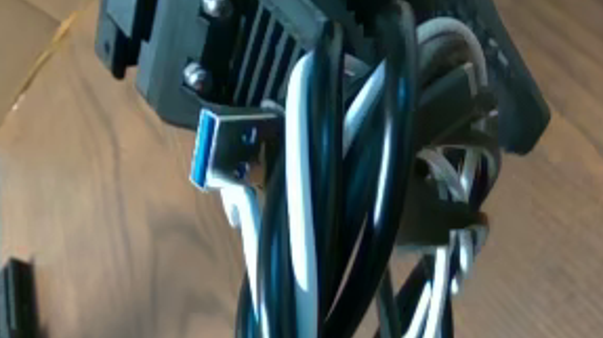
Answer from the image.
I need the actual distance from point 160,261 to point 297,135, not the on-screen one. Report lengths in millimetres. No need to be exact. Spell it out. Four hundred twenty-two millimetres.
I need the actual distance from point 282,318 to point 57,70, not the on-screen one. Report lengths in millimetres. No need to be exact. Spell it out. Eight hundred fifty-three millimetres.
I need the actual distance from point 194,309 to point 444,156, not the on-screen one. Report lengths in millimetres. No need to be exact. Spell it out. Three hundred thirty millimetres.
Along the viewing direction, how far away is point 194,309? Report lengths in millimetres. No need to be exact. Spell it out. Four hundred forty-five millimetres.
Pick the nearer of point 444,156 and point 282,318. Point 282,318.
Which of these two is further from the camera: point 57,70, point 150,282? Point 57,70.
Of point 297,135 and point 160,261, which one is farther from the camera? Point 160,261.
